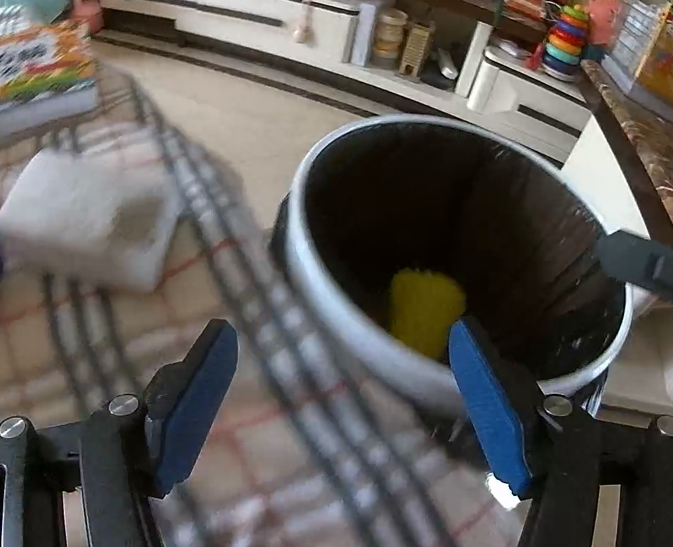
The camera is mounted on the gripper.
* **pixel 44,363 depth value:** 14 centimeters.
* **pixel 446,443 observed depth:** 16 centimeters.
* **spatial distance pixel 44,363 to pixel 463,523:** 18 centimeters.
